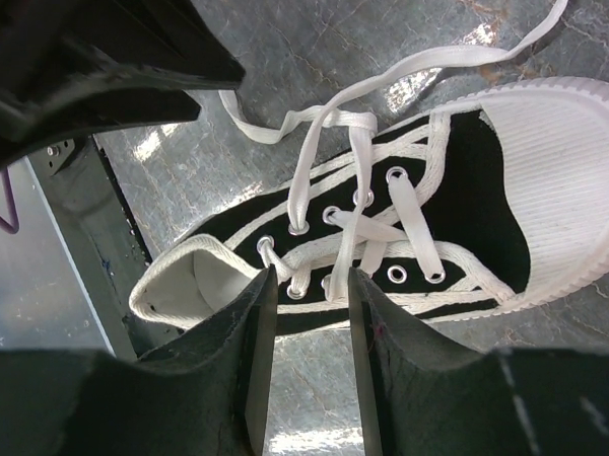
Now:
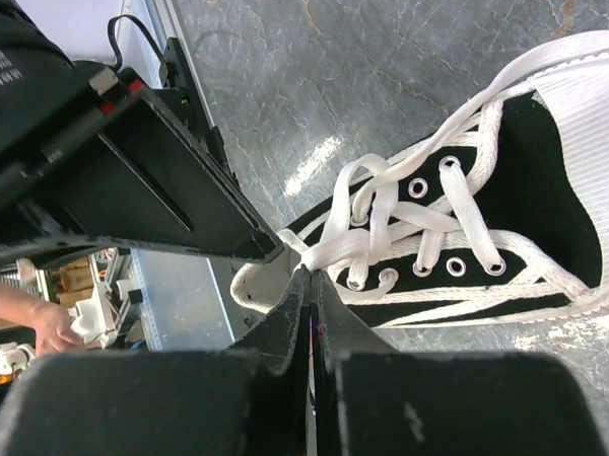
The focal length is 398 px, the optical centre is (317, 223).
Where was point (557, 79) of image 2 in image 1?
[503, 102]
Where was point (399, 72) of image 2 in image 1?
[320, 60]
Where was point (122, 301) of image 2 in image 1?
out of view
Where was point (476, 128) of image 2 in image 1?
[425, 140]
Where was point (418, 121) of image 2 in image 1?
hidden
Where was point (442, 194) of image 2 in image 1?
[389, 205]
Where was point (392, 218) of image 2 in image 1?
[336, 227]
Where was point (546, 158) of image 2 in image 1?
[488, 176]
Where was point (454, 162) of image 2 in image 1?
[401, 173]
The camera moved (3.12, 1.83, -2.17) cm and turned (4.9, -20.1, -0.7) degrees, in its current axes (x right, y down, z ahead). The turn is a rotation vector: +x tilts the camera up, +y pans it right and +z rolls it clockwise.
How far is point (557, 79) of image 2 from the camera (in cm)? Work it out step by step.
In image 1: (503, 102)
Lens distortion: small
Without the rotation = (503, 102) rotated by (-4.9, 20.1, 0.7) degrees = (710, 114)
Disparity in x = 710 - 557 = 153 px
Pixels from centre = 710 - 317 = 393 px
Depth = (focal length · move right - pixels from centre · move ahead) / disparity = (398 · 3.12 - 393 · (-2.17)) / 153 = (1241.76 - (-852.81)) / 153 = 2094.57 / 153 = 13.7 cm
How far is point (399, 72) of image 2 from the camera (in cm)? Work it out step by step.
In image 1: (320, 60)
Lens distortion: small
Without the rotation = (320, 60) rotated by (-4.9, 20.1, 0.7) degrees = (466, 90)
Disparity in x = 466 - 399 = 67 px
Pixels from centre = 466 - 317 = 149 px
Depth = (focal length · move right - pixels from centre · move ahead) / disparity = (398 · 3.12 - 149 · (-2.17)) / 67 = (1241.76 - (-323.33)) / 67 = 1565.09 / 67 = 23.4 cm
